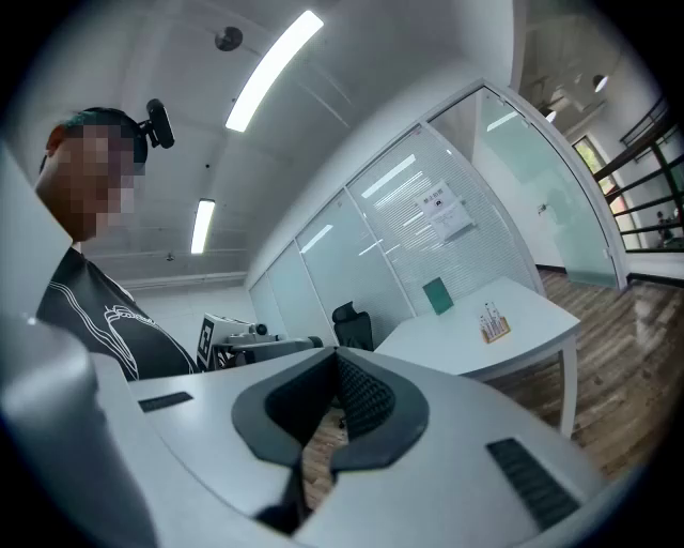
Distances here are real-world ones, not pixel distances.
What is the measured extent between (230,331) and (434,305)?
4.374 ft

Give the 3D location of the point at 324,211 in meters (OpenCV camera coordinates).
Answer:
(-0.206, -0.789, 2.094)

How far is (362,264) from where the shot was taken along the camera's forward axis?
1802 mm

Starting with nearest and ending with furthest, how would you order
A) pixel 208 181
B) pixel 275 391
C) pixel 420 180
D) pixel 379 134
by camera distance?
pixel 275 391
pixel 420 180
pixel 379 134
pixel 208 181

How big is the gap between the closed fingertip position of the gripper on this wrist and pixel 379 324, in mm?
1764

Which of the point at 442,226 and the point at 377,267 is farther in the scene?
the point at 377,267

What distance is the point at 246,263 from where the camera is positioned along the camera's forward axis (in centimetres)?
364.8

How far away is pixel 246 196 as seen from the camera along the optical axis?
8.721ft

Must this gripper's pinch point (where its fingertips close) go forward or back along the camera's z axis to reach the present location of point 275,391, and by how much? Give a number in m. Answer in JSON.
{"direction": "back", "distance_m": 0.041}

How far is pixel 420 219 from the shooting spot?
1.40 m

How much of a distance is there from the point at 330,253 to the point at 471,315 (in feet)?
5.41

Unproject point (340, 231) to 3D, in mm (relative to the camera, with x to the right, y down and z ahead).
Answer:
(9, -472, 1956)

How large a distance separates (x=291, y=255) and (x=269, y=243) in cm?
72.7

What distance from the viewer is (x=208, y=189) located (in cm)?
216.1

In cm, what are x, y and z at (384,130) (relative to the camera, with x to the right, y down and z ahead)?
(52.0, -163.2, 149.8)

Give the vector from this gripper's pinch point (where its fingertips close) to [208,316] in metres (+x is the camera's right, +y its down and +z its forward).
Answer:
(-0.183, 0.014, 0.086)

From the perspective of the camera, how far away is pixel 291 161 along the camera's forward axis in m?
2.44

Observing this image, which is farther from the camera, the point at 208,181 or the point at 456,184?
the point at 208,181

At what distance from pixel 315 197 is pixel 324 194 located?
0.16 meters

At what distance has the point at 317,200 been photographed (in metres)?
2.15

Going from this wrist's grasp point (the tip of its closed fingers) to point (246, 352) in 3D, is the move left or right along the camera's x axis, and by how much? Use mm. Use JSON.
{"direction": "left", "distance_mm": 104}

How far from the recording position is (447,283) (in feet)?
4.23

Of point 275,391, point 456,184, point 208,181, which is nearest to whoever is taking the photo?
point 275,391

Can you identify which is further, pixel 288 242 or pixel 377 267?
pixel 288 242

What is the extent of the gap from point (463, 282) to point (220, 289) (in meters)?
4.60

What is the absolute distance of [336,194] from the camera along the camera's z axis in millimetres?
1937

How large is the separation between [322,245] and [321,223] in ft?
1.01
